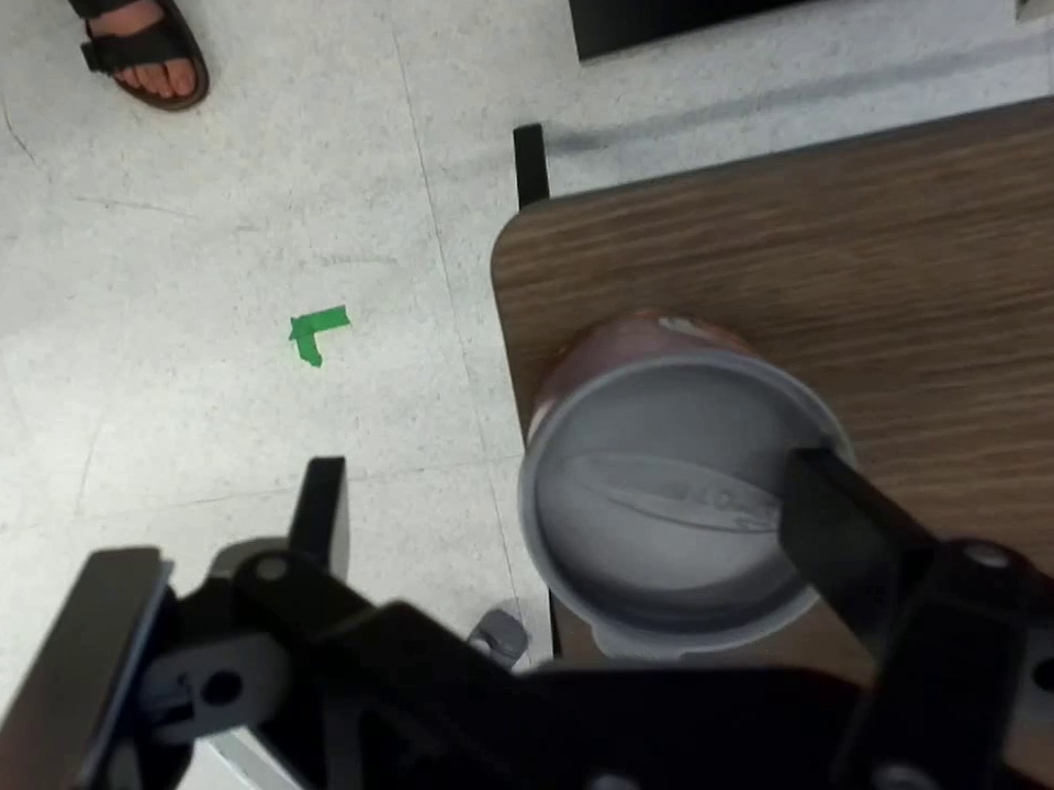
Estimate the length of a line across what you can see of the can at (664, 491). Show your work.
Physical size: about 4.9 cm
Opposite edges: (524, 455), (778, 522)
Size in pixels = sqrt((778 - 524)^2 + (522 - 455)^2) = 263 px
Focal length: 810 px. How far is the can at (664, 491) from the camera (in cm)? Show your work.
Depth = focal length * physical size / size in pixels = 810 * 4.9 / 263 = 15.1 cm
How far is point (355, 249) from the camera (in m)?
0.925
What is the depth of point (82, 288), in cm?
101.1
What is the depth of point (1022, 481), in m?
0.192
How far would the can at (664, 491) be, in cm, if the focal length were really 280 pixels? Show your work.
Depth = focal length * physical size / size in pixels = 280 * 4.9 / 263 = 5.2 cm
